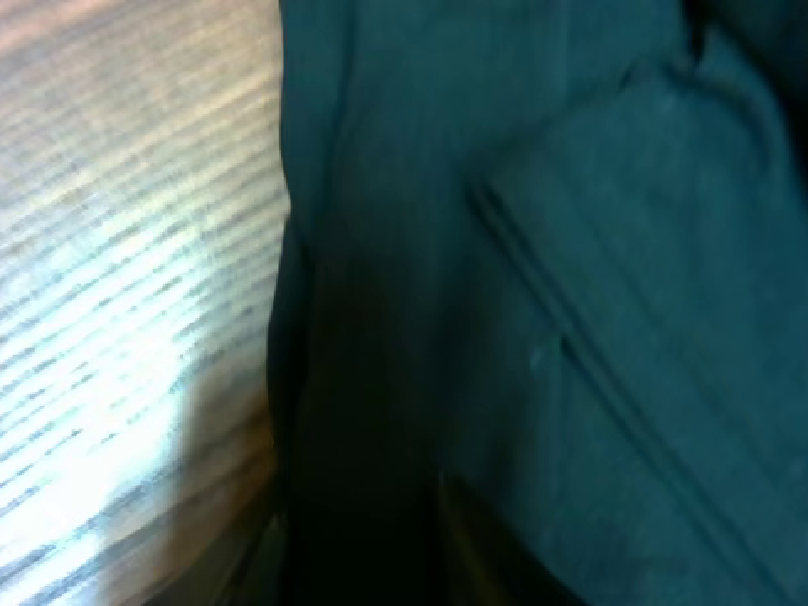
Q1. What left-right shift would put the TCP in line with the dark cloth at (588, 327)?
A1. 4.8 centimetres to the right

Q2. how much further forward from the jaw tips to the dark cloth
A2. about 3.1 centimetres

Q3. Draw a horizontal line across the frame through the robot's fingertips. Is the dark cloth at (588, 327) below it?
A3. no

